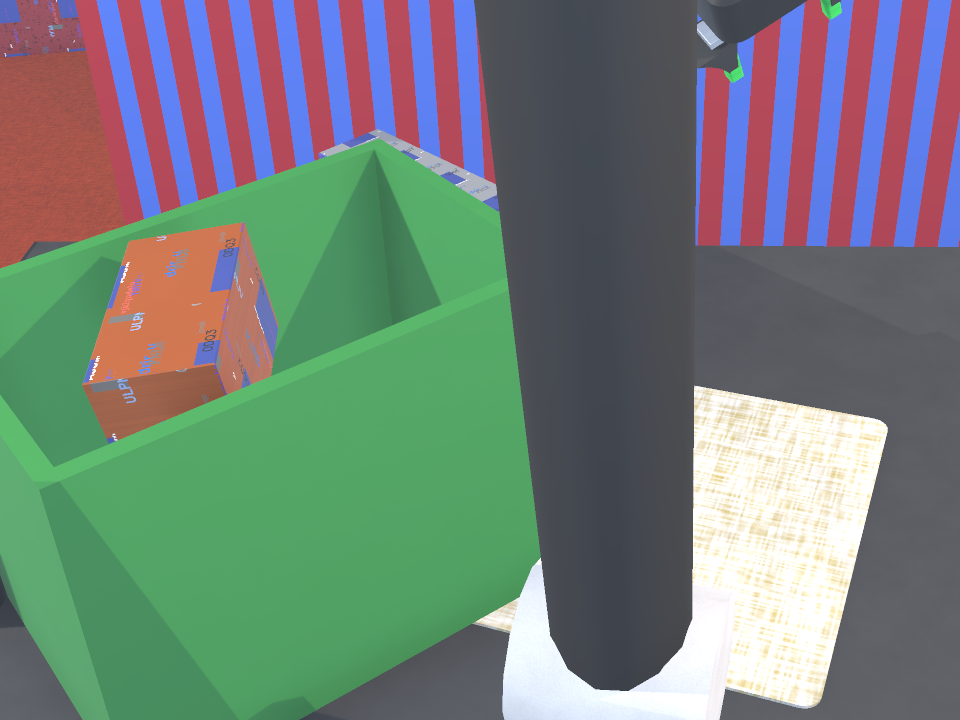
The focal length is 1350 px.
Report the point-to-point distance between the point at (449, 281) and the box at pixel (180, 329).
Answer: 204 millimetres
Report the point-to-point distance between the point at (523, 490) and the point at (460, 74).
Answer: 670 millimetres
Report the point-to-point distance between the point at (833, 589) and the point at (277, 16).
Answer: 813 millimetres
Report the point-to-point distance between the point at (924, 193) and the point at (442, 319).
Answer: 845 millimetres
